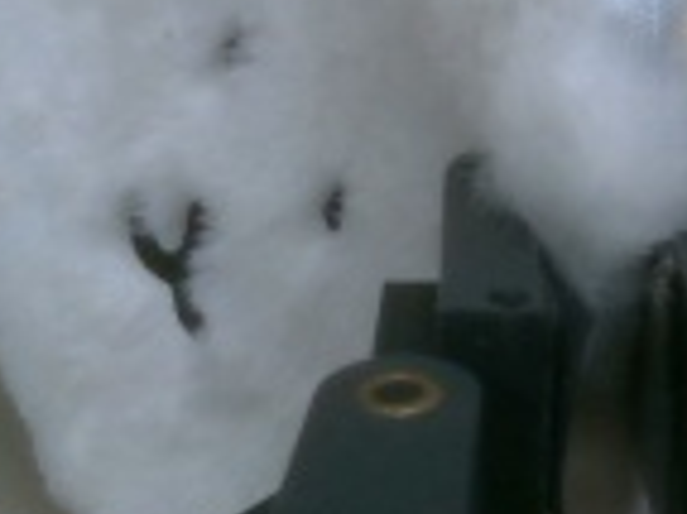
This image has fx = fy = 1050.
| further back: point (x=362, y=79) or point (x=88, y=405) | Point (x=88, y=405). |
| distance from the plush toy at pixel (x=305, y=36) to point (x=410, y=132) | 0.02m. |
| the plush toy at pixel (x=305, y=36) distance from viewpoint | 0.12m. |
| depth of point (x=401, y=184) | 0.11m. |
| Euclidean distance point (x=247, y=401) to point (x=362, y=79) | 0.04m. |
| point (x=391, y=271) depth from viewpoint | 0.11m. |
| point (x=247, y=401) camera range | 0.13m. |
